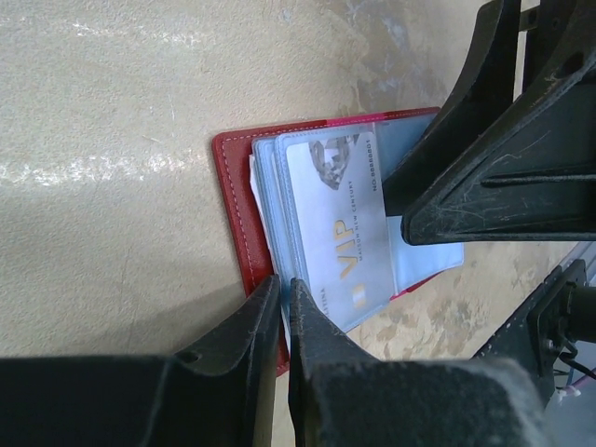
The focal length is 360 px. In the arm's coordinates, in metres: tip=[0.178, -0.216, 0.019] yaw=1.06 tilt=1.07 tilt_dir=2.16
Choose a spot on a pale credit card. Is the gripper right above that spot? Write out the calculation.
Pale credit card: at (333, 171)
Spot straight below the gripper: (270, 284)
Error right in the image ≈ 0.023 m
Error up in the image ≈ 0.049 m
Image right, in the arm's axes = (cos(yaw), sin(yaw)) = (cos(1.06), sin(1.06)) = (0.489, 0.872)
Image up, in the arm's axes = (-sin(yaw), cos(yaw)) = (-0.872, 0.489)
Move = error right × image right + error up × image up = 0.023 × (0.489, 0.872) + 0.049 × (-0.872, 0.489) = (-0.031, 0.044) m
Goal = tip + move = (0.178, -0.216) + (-0.031, 0.044) = (0.147, -0.172) m
Distance to move = √((-0.031)² + 0.044²) = 0.054 m
Lined up (within 0.02 m)? 0.054 ≥ 0.02, so no
